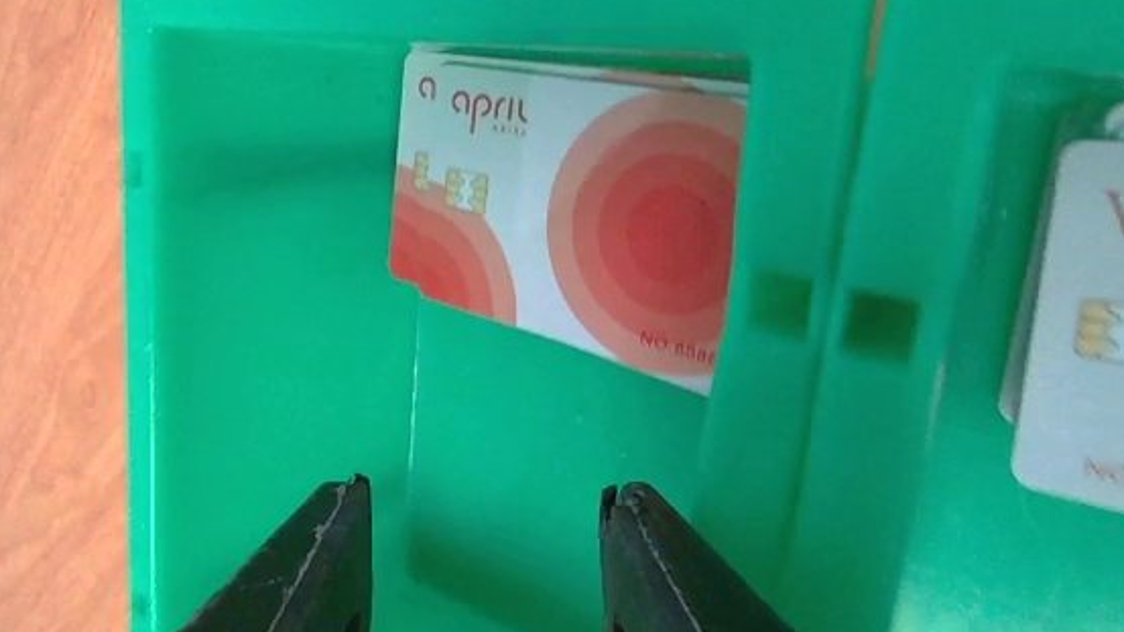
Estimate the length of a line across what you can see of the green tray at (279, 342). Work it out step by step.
Real size ≈ 15.5 cm
Opposite edges: (128, 342), (1004, 338)
Size in pixels = √((1004 − 128)² + (342 − 338)²) = 876 px
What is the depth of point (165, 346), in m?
0.147
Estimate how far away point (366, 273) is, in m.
0.188
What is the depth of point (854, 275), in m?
0.075
